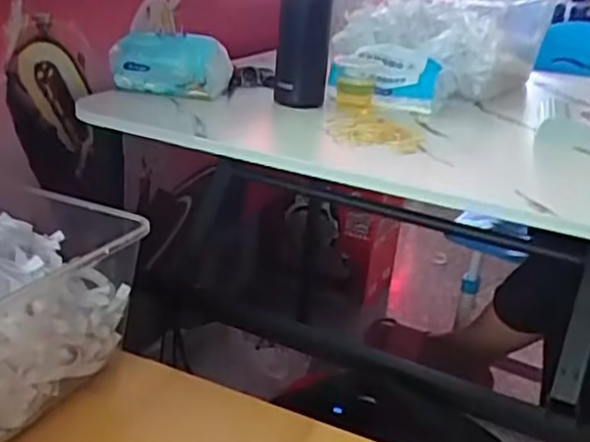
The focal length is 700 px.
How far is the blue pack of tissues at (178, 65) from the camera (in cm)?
86.1
